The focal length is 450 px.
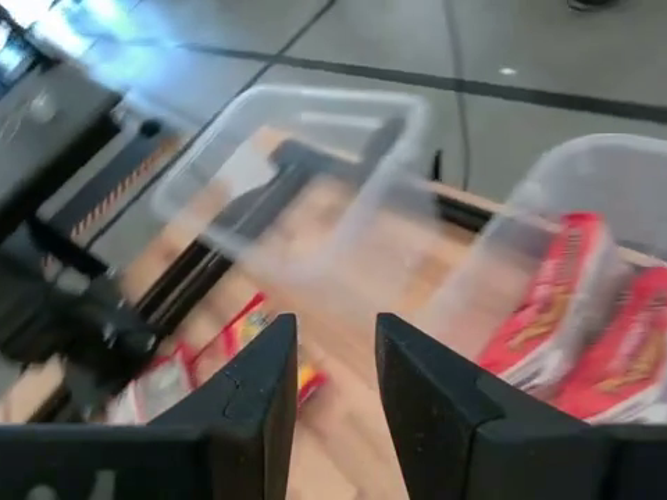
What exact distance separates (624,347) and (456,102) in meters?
1.742

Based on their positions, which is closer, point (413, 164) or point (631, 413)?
point (631, 413)

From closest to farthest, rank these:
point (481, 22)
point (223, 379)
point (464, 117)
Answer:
point (223, 379) → point (464, 117) → point (481, 22)

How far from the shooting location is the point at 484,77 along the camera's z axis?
6.109ft

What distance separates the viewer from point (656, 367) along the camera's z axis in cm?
24.9

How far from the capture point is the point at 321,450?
400 millimetres

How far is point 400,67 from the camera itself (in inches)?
84.57

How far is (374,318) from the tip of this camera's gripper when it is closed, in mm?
331

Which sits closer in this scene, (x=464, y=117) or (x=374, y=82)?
(x=464, y=117)

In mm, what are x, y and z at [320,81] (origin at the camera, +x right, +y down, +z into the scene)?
(-74, -890, 2377)

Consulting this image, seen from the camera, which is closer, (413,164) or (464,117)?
(413,164)

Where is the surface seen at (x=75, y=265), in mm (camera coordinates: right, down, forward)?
(-748, 46, 1248)

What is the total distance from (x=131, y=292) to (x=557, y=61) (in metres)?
1.747

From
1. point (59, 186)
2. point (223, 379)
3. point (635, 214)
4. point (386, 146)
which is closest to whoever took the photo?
point (223, 379)

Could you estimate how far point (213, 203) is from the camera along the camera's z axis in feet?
1.685

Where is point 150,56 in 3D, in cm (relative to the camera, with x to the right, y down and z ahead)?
(-155.8, -165.2, 371.7)

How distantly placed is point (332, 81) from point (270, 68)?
0.572 meters

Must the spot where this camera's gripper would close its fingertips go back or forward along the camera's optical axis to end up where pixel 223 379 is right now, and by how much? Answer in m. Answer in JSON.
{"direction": "back", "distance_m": 0.040}

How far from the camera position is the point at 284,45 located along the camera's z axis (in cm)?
277.9

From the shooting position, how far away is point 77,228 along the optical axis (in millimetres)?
2267

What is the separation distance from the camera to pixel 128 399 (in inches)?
18.14

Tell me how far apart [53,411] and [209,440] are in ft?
2.163

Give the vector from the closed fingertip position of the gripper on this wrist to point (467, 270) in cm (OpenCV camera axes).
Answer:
(7.8, -0.7, 16.8)

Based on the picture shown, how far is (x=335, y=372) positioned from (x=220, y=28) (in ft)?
11.988

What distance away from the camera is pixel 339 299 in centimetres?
38.3

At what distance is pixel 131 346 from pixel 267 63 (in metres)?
2.547

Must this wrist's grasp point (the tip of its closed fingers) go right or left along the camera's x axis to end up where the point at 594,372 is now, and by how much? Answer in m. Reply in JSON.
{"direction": "right", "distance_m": 0.142}
